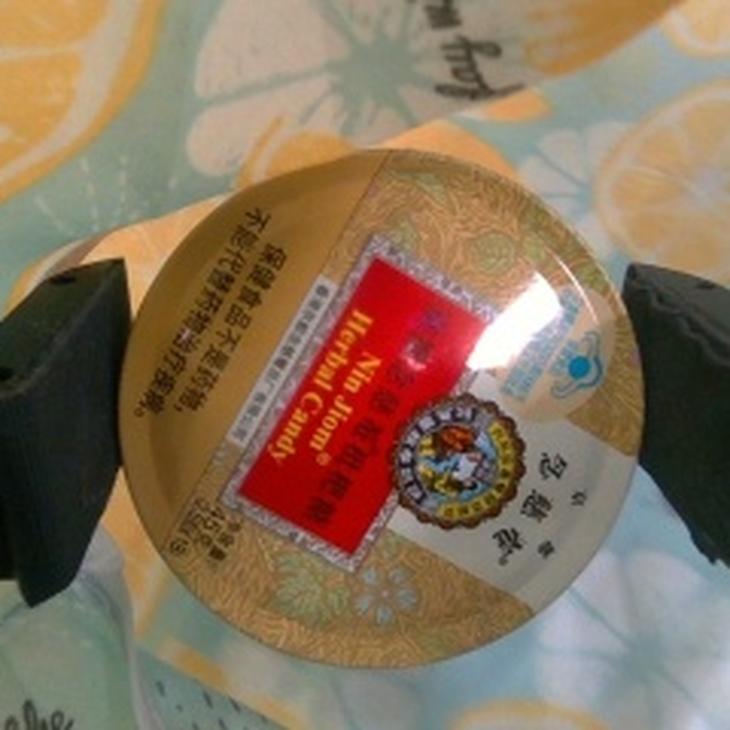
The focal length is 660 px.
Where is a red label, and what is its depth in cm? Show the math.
Location: (387, 366)
Opposite edges: (295, 524), (432, 290)
Apparent size = sqrt((432 - 295)^2 + (524 - 290)^2) = 271 px
True size: about 3.6 cm
Depth = focal length * true size / apparent size = 660 * 3.6 / 271 = 8.8 cm
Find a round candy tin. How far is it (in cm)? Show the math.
Location: (381, 406)
Opposite edges: (123, 409), (640, 409)
Apparent size = 640 - 123 = 517 px
True size: about 7.0 cm
Depth = focal length * true size / apparent size = 660 * 7.0 / 517 = 8.9 cm
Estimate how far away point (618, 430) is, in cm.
8.8
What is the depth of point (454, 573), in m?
0.088
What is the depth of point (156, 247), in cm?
15.2
